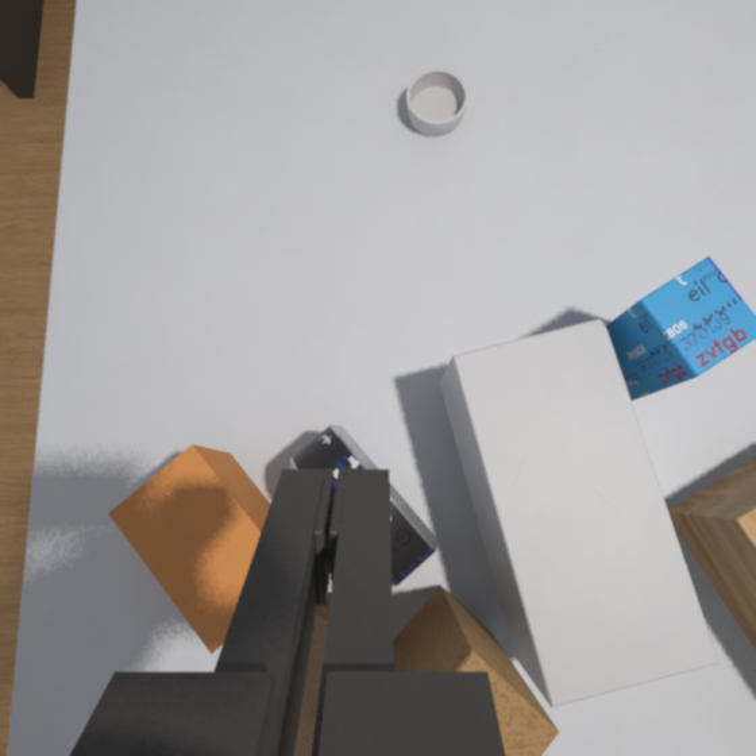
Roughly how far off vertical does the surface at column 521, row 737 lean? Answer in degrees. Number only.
90
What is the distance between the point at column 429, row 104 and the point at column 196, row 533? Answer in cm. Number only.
30.5
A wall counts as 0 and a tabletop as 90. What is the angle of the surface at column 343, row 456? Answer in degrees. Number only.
59
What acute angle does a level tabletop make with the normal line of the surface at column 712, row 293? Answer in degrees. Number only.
90
